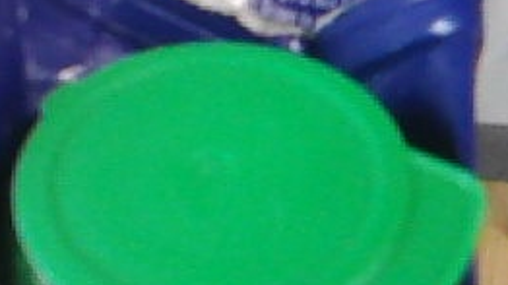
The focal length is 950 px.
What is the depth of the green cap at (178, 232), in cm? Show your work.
Real span ~ 3.4 cm
Edges: (16, 232), (476, 232)
Span in the image = 476 - 16 = 460 px
Depth = focal length * real span / span in the image = 950 * 3.4 / 460 = 7.0 cm
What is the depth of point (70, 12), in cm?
8.1
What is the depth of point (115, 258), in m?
0.068
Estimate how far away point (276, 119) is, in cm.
7.5
